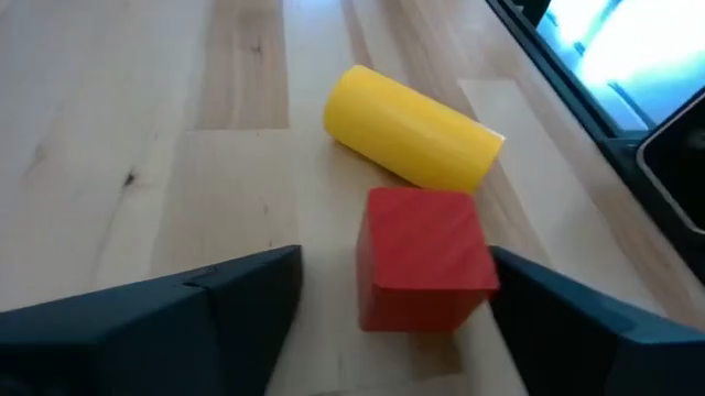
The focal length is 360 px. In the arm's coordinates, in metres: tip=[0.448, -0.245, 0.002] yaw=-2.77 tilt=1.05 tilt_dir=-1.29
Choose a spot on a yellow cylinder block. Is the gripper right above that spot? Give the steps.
Yellow cylinder block: pixel (410, 130)
Where the gripper would land: (389, 263)
Error right in the image ≈ 0.004 m
Error up in the image ≈ 0.038 m
Image right, in the arm's axes = (cos(yaw), sin(yaw)) = (cos(-2.77), sin(-2.77)) = (-0.932, -0.363)
Image up, in the arm's axes = (-sin(yaw), cos(yaw)) = (0.363, -0.932)
Move = error right × image right + error up × image up = 0.004 × (-0.932, -0.363) + 0.038 × (0.363, -0.932) = (0.010, -0.037) m
Target = tip + move = (0.448, -0.245) + (0.010, -0.037) = (0.458, -0.282) m
Distance to move = √(0.010² + (-0.037)²) = 0.038 m
Lined up (within 0.02 m)? 0.038 ≥ 0.02, so no
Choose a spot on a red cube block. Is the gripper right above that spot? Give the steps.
Red cube block: pixel (424, 259)
Where the gripper would land: (389, 263)
Error right in the image ≈ 0.002 m
Error up in the image ≈ -0.012 m
Image right, in the arm's axes = (cos(yaw), sin(yaw)) = (cos(-2.77), sin(-2.77)) = (-0.932, -0.363)
Image up, in the arm's axes = (-sin(yaw), cos(yaw)) = (0.363, -0.932)
Move = error right × image right + error up × image up = 0.002 × (-0.932, -0.363) + (-0.012) × (0.363, -0.932) = (-0.006, 0.010) m
Target = tip + move = (0.448, -0.245) + (-0.006, 0.010) = (0.442, -0.235) m
Distance to move = √((-0.006)² + 0.010²) = 0.012 m
Lined up (within 0.02 m)? 0.012 < 0.02, so yes
